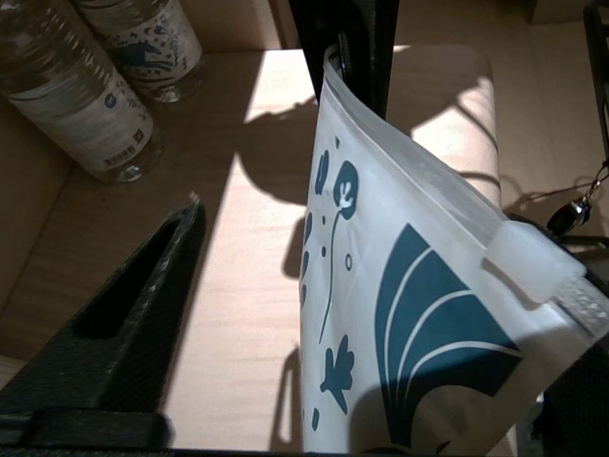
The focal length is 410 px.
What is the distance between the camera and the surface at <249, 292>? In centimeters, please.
28 centimeters, roughly.
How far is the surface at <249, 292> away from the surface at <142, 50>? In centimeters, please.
About 21 centimeters.
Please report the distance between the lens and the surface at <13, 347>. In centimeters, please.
Roughly 29 centimeters from the viewpoint.
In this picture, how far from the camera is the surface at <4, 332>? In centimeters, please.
Roughly 30 centimeters from the viewpoint.
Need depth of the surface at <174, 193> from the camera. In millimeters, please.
I'd estimate 333 millimeters.
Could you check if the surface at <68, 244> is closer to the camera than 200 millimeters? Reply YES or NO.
NO
